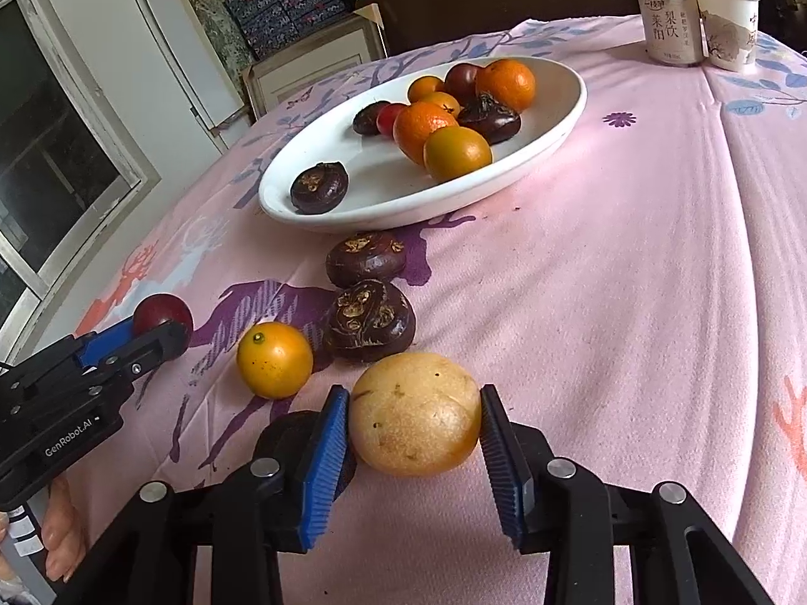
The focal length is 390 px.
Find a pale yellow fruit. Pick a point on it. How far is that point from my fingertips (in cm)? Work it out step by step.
Where the fingertips would meet: at (418, 404), depth ≈ 12.9 cm
Pale yellow fruit: at (415, 423), depth ≈ 10.1 cm
Forward = object depth - fingertip depth = 10.1 - 12.9 = -2.8 cm
Right of the fingertips ≈ -0.1 cm
Down from the fingertips ≈ -0.3 cm
Straight-line distance = √(forward² + right² + down²) = √((-2.8)² + (-0.1)² + (-0.3)²) = 2.8 cm
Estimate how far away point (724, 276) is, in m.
0.12
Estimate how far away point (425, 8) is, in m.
0.94
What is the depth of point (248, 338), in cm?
15.8
